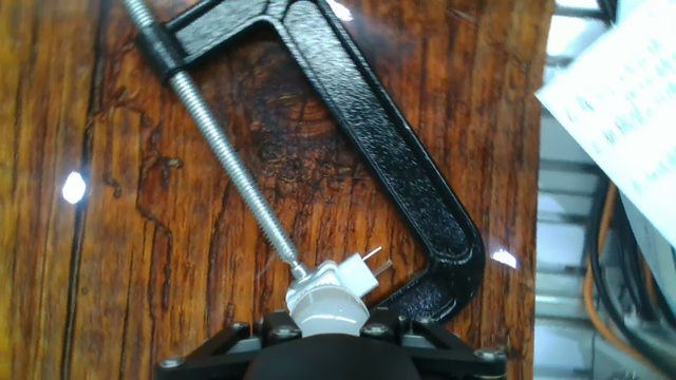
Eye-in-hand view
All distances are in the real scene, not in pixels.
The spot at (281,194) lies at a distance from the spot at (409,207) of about 10 centimetres.
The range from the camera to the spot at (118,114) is 37 centimetres.
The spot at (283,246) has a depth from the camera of 34 centimetres.
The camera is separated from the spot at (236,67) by 36 centimetres.
